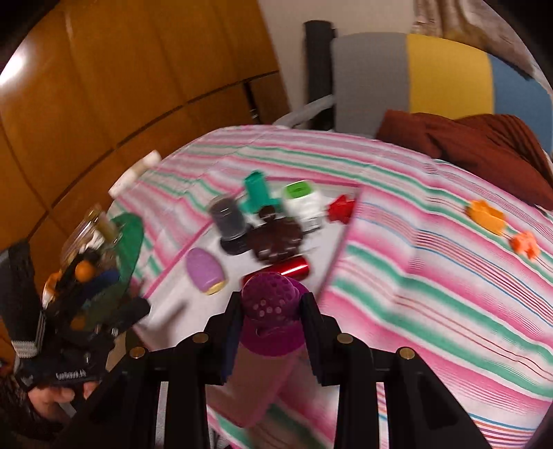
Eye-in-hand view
the pink-rimmed tray @ (337, 255) observed depth:
22.8 cm
the purple perforated cup @ (270, 307) observed depth:
10.0 cm
point (337, 293) observed depth:
19.7 cm
the striped cloth @ (431, 276) observed depth:
17.7 cm
